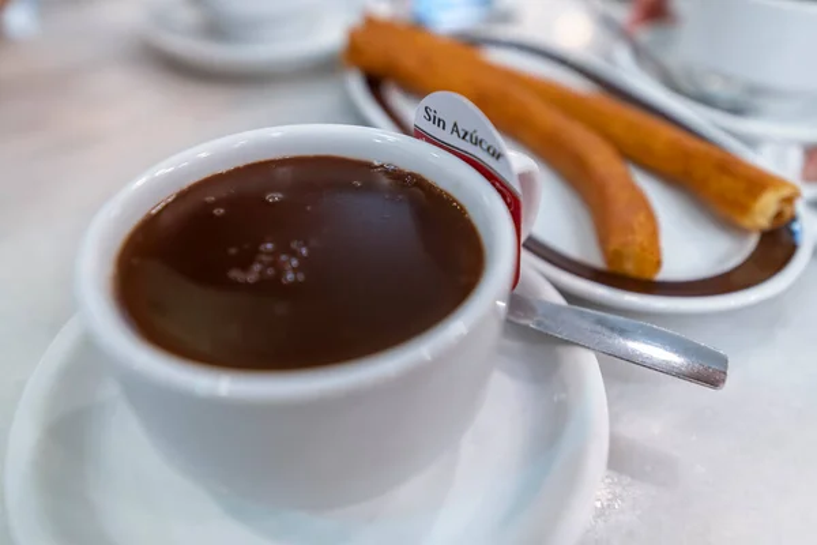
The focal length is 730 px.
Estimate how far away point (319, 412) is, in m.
0.142
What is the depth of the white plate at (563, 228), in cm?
25.6
